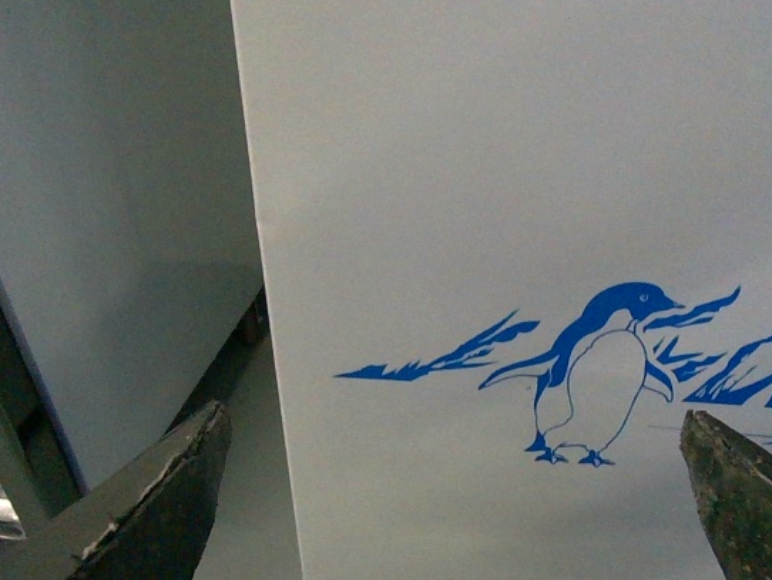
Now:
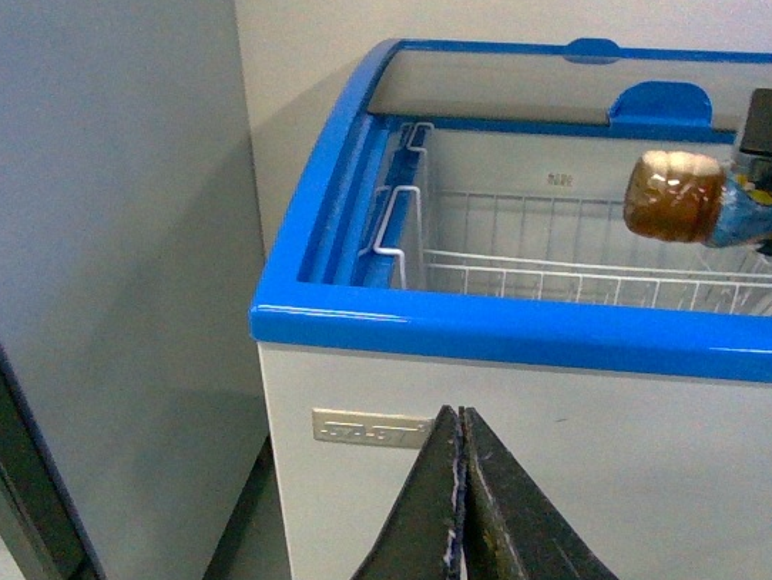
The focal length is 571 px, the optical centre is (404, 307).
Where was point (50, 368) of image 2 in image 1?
[62, 352]
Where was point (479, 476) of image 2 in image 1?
on the gripper
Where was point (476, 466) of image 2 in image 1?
on the gripper
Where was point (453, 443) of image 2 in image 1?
on the gripper
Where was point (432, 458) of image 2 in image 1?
on the gripper
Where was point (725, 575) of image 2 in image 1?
hidden
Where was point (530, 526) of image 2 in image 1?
on the gripper
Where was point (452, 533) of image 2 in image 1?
on the gripper
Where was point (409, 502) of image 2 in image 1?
on the gripper
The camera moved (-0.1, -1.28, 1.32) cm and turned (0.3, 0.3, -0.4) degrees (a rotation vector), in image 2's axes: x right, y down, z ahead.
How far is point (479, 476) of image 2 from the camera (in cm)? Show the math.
Match in image 1: it moves with the camera, so can't triangulate
Depth ≈ 7.9 cm
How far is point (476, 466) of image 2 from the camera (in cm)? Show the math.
Match in image 1: it moves with the camera, so can't triangulate
Depth ≈ 8.1 cm
